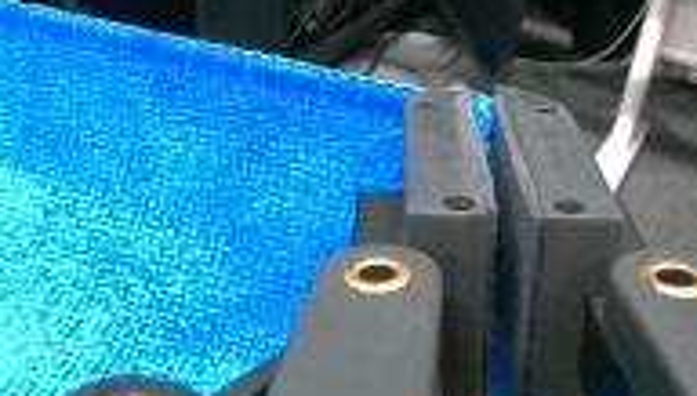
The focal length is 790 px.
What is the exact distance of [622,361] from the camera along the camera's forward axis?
0.07 metres

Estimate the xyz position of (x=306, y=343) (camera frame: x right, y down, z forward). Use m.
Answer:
(-0.003, 0.011, 0.064)

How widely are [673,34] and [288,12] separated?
2.458 feet

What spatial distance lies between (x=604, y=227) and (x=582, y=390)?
0.056ft

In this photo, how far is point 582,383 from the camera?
0.08 meters

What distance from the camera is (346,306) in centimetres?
6.8

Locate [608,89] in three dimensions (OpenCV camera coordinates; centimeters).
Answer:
(61.3, -25.6, 180.2)

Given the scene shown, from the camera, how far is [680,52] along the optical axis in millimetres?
1448

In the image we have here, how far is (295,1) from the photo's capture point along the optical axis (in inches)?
62.85

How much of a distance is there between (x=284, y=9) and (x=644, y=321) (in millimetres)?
1532

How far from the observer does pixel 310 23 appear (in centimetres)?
167.8

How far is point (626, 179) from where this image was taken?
5.057ft

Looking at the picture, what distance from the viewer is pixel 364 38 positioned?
1.83 meters

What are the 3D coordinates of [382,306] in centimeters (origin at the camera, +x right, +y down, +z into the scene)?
(0.3, 0.9, 6.8)

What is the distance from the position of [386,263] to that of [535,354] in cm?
2.0

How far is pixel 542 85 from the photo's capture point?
1.81 m
